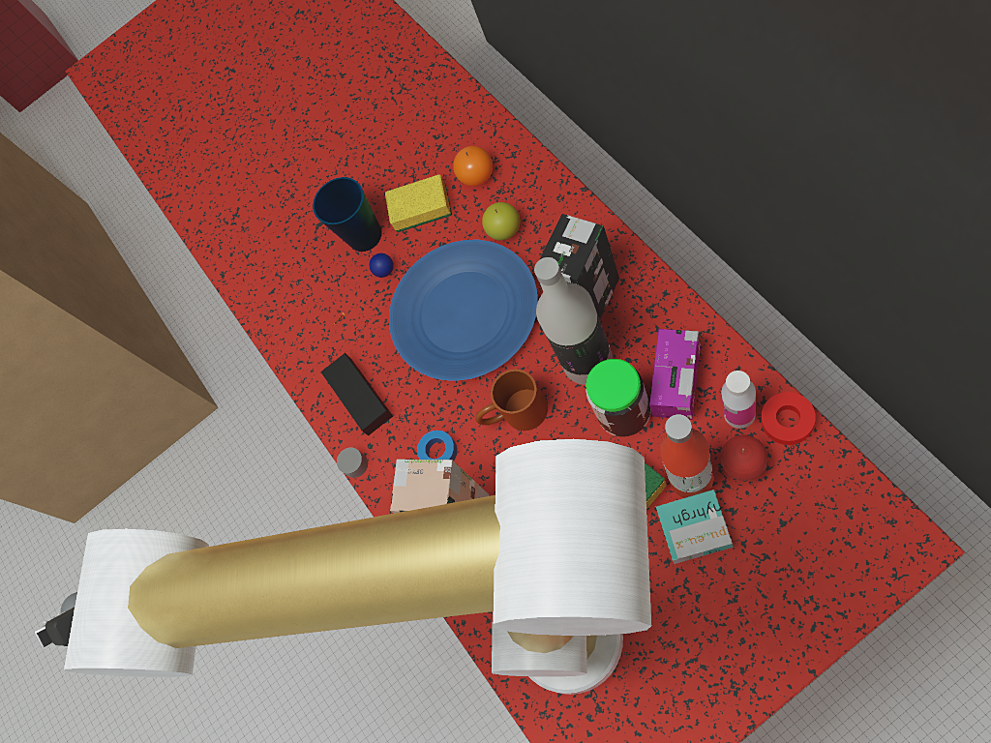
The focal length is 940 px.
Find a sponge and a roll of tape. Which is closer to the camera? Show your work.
Sponge: pixel (418, 203), depth ≈ 154.8 cm
Roll of tape: pixel (435, 438), depth ≈ 140.6 cm
Comparison: 140.6 < 154.8
Closer to the camera: roll of tape
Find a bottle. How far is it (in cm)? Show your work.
Position in the image: (686, 458)
Endpoints: (663, 461), (708, 448)
Size in the image = sqrt((708 - 663)^2 + (461 - 448)^2) = 47 px
Real size ≈ 5.6 cm
Depth = focal length * real size / size in the image = 940 * 5.6 / 47 = 112.0 cm
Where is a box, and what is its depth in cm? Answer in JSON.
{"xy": [585, 257], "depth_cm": 128.6}
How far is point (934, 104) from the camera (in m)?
1.138
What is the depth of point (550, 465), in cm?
63.9
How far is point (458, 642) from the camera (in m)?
2.034
